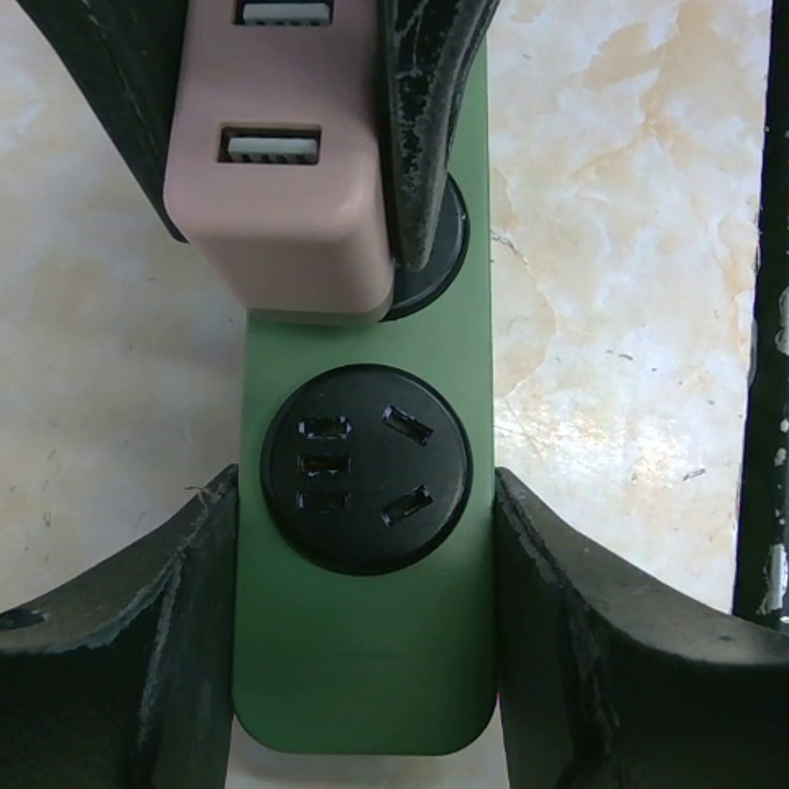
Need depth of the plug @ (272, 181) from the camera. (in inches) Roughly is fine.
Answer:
The depth is 3 inches.
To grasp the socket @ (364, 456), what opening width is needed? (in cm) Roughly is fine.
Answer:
Maybe 4 centimeters.
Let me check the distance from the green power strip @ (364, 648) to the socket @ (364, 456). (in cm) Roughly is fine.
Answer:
I'd say 3 centimeters.
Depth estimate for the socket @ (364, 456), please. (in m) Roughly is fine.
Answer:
Its depth is about 0.12 meters.
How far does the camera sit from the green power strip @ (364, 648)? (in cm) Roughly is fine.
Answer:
Its depth is about 12 centimeters.
